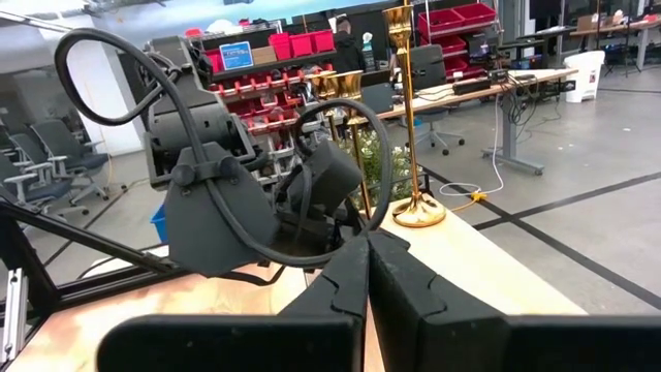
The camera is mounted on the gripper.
1. How far off is pixel 165,278 from whoever took this picture (metres)? Round it.
0.7 m.
2. How far off is pixel 614,14 from whoever took this picture (metres)? Round it.
5.2 m.
3. How far away from the viewer does pixel 76,219 sit (metres)? Round it.
3.7 m.
4. camera-to-pixel 658,212 minus camera-to-pixel 153,165 (metres)? Round it.
1.8 m.
5. Judge whether pixel 151,243 lies more than 1 m away from the camera. True or false?
True.
6. Along the viewing direction, how far away is pixel 648,203 (metres)? Round it.
2.1 m.
7. Distance between pixel 614,14 and pixel 165,278 please
In metres, please. Round it.
7.2 m.
8. How distant is pixel 76,219 from pixel 648,203 (metres)? Round it.
5.1 m.
